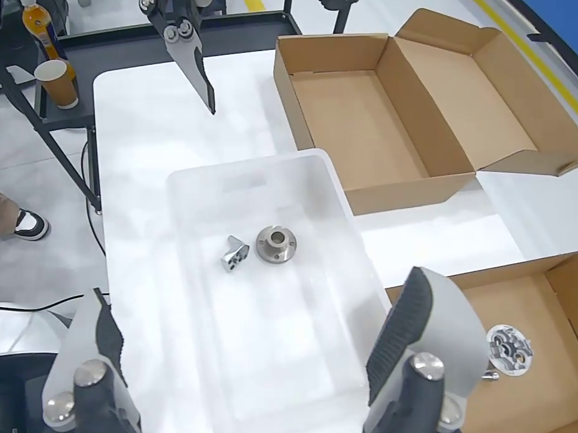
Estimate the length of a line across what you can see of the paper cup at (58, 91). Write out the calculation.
Physical size ~ 11.5 cm
Edges: (47, 61), (65, 109)
Apparent size = sqrt((65 - 47)**2 + (109 - 61)**2) = 51 px
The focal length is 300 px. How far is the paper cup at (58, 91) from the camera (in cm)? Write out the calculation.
Distance = focal length * physical size / apparent size = 300 * 11.5 / 51 = 67.6 cm
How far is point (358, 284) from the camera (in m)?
0.340
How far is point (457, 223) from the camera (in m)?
0.446
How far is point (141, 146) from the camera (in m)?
0.461
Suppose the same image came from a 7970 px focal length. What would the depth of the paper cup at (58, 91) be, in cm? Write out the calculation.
Distance = focal length * physical size / apparent size = 7970 * 11.5 / 51 = 1797.2 cm
